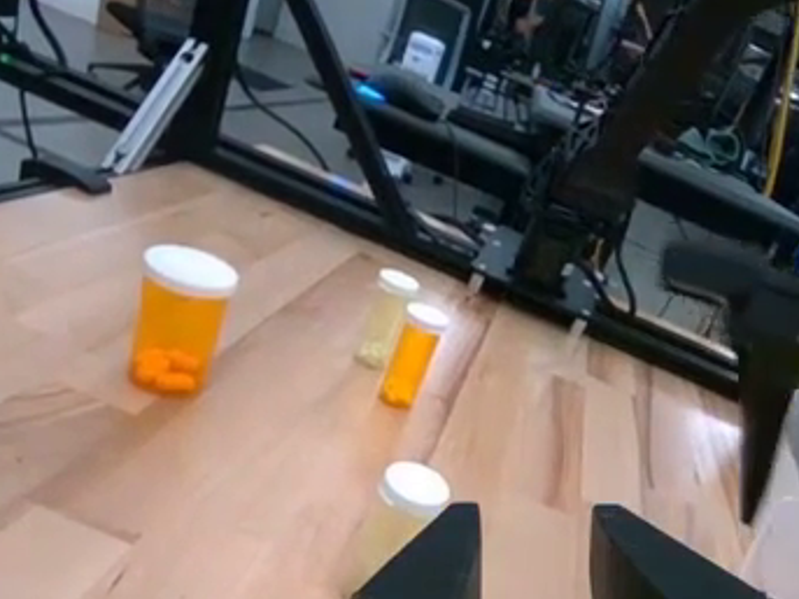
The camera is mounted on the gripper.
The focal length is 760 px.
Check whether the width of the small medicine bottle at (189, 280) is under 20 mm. Nope.
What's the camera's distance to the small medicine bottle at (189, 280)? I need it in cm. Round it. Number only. 37
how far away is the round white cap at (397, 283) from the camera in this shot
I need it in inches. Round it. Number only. 19
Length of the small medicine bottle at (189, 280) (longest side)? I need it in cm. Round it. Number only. 8
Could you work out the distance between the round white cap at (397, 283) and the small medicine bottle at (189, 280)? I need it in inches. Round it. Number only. 6
